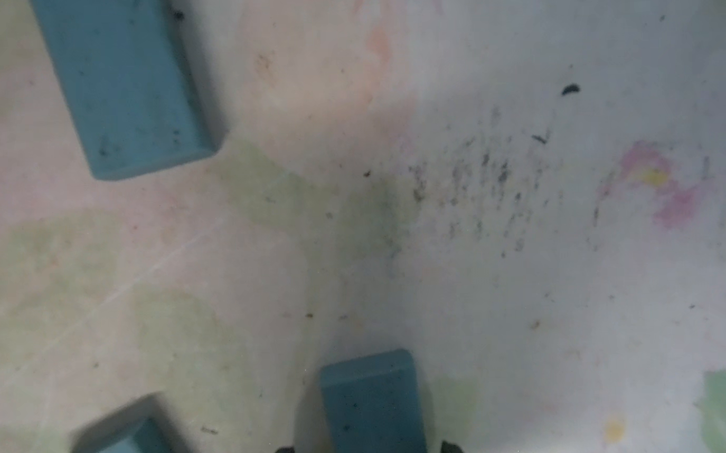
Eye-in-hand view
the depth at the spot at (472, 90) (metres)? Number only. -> 0.094
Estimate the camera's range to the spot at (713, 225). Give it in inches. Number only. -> 4.1
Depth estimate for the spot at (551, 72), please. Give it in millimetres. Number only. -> 96
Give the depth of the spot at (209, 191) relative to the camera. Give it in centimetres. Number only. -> 8.9
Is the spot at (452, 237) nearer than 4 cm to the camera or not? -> no
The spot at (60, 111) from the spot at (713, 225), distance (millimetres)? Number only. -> 174
